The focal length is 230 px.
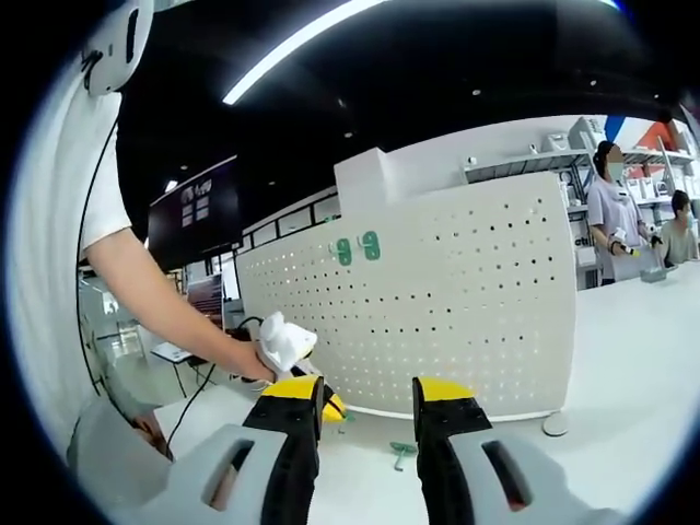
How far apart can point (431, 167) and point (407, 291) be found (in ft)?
9.11

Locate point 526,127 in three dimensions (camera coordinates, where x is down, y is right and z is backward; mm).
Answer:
(-1738, 2004, -1908)

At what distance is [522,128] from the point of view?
6.372 feet

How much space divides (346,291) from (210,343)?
0.779ft

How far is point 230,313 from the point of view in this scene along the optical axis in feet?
9.66

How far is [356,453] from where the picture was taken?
0.28 m

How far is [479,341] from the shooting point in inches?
11.41

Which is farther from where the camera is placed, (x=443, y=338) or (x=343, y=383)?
(x=343, y=383)

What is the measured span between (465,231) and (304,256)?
0.948 feet

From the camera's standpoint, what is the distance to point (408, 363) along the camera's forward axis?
347 mm

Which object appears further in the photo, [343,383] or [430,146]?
[430,146]

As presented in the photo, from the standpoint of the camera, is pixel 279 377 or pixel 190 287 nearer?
pixel 279 377

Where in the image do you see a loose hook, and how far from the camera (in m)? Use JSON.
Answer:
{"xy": [403, 450], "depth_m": 0.265}

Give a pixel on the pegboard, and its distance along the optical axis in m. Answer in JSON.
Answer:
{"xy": [459, 306], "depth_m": 0.301}

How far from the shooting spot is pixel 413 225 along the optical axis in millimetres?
324

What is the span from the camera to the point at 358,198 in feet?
9.72

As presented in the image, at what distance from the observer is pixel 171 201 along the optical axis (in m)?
0.71

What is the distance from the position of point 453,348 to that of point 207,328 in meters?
0.36

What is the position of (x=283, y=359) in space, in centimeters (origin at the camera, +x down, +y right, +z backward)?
(12.3, -10.8, -28.7)
